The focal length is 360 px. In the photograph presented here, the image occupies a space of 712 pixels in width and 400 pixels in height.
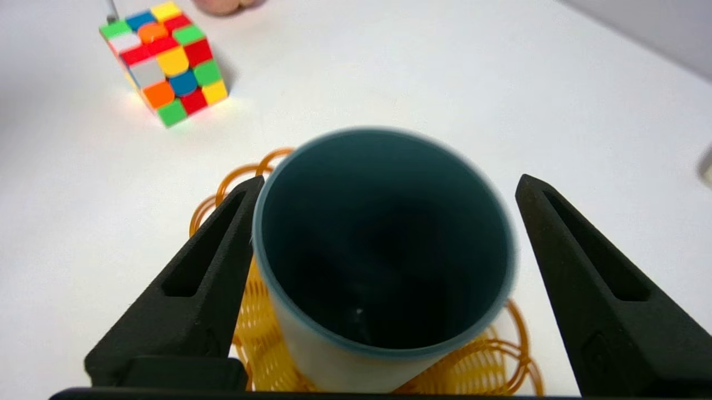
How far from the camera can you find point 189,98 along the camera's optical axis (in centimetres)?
29.5

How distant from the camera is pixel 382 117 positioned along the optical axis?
1.017 ft

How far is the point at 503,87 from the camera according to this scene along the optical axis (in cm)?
33.3

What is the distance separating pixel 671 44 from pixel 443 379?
1.235 ft

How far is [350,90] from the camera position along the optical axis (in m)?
0.328

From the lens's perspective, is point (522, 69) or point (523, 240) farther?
point (522, 69)

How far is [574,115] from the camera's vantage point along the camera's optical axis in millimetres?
314

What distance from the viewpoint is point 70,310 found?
8.74 inches

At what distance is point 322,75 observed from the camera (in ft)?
1.111

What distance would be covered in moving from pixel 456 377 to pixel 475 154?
6.65 inches

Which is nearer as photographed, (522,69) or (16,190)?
(16,190)

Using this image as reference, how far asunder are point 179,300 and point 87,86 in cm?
35.5

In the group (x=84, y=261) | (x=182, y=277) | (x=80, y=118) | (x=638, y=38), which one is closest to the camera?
(x=182, y=277)

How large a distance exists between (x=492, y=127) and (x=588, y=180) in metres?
0.084

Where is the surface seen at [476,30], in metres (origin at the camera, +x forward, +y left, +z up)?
(0.381, -0.125, 0.183)

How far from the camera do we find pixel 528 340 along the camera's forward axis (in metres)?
0.209

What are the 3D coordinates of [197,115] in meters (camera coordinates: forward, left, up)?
(0.309, 0.138, 0.075)

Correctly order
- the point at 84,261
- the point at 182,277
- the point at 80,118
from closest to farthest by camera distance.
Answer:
1. the point at 182,277
2. the point at 84,261
3. the point at 80,118

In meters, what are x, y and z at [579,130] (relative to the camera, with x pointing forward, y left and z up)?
(0.305, -0.187, 0.061)

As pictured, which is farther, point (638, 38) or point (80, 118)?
point (638, 38)

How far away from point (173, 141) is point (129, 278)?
0.381 ft

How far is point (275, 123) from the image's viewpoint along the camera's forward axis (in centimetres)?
30.4

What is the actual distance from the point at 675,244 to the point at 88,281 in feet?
1.298
